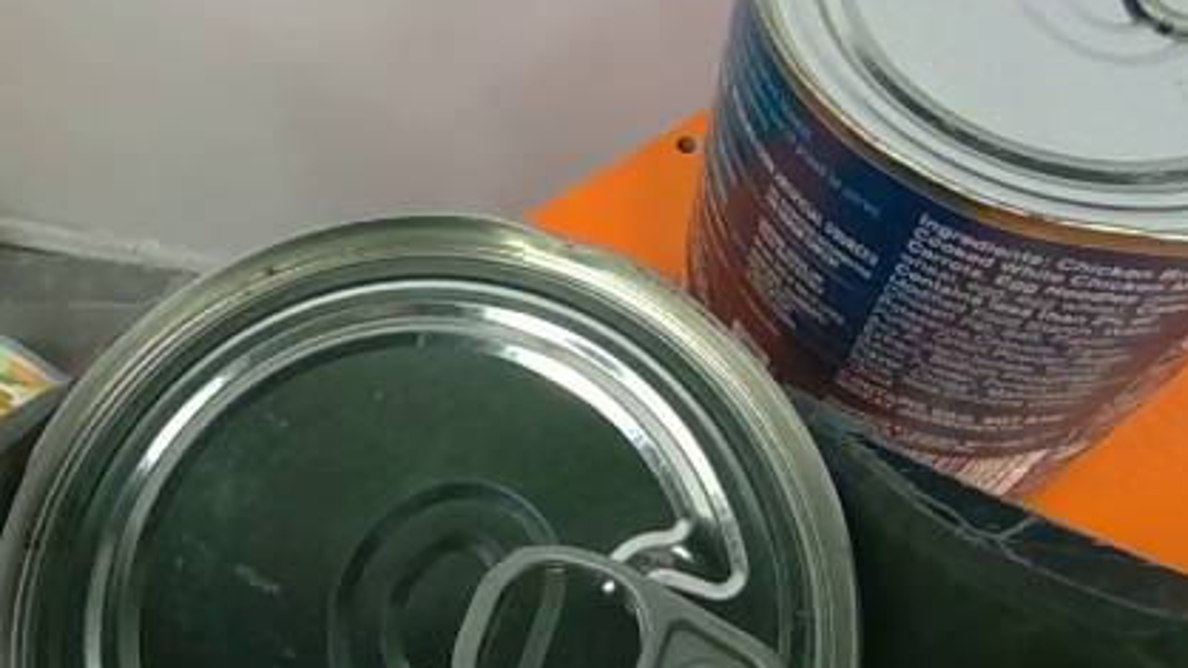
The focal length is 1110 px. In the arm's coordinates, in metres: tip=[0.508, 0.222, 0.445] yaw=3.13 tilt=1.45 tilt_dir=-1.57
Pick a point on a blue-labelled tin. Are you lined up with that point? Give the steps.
Blue-labelled tin: pixel (1021, 146)
Going straight down, the gripper lands at: (417, 418)
Offset right in the picture: about 0.074 m
Offset up in the picture: about 0.017 m
Picture right, in the arm's axes = (cos(yaw), sin(yaw)) = (cos(3.13), sin(3.13)) = (-1.000, 0.012)
Picture up, in the arm's axes = (-sin(yaw), cos(yaw)) = (-0.012, -1.000)
Move = offset right * picture right + offset up * picture up = 0.074 * (-1.000, 0.012) + 0.017 * (-0.012, -1.000) = (-0.074, -0.016) m
Target = tip + move = (0.508, 0.222) + (-0.074, -0.016) = (0.434, 0.206) m
Length of the move = sqrt((-0.074)^2 + (-0.016)^2) = 0.076 m
Lined up (within 0.02 m)? 0.076 >= 0.02, so no
